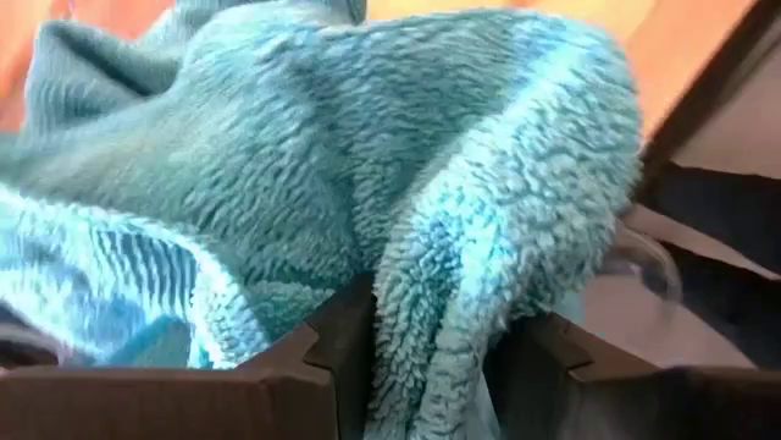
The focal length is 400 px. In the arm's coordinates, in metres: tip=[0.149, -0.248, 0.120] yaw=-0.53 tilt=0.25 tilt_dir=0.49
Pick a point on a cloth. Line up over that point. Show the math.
Cloth: at (261, 153)
Where the gripper would land: (429, 292)
Offset right in the image ~ -0.043 m
Offset up in the image ~ 0.038 m
Image right, in the arm's axes = (cos(yaw), sin(yaw)) = (cos(-0.53), sin(-0.53)) = (0.863, -0.506)
Image up, in the arm's axes = (-sin(yaw), cos(yaw)) = (0.506, 0.863)
Move = offset right * image right + offset up * image up = -0.043 * (0.863, -0.506) + 0.038 * (0.506, 0.863) = (-0.018, 0.055) m
New position = tip + move = (0.149, -0.248) + (-0.018, 0.055) = (0.131, -0.193) m
Length of the move = sqrt((-0.018)**2 + 0.055**2) = 0.058 m
Lined up to begin with (within 0.02 m)? 0.058 >= 0.02, so no
